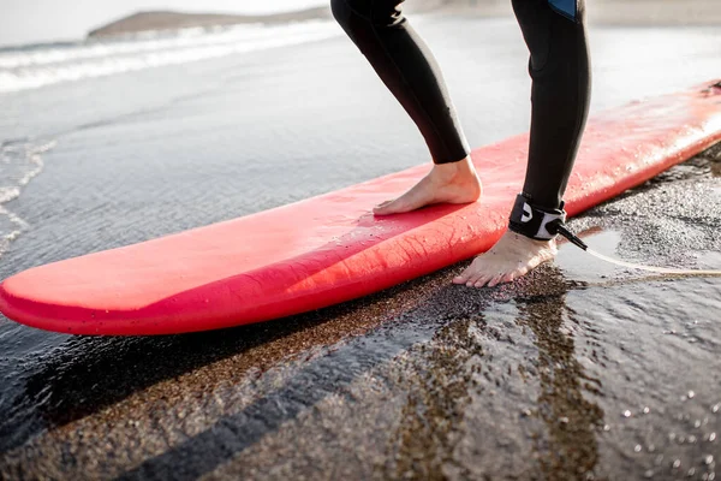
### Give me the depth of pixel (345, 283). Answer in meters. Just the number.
1.878

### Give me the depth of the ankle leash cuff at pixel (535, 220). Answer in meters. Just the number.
1.953

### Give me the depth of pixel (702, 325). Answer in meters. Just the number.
1.720

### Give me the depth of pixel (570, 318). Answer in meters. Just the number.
1.791

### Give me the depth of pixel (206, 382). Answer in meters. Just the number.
1.690

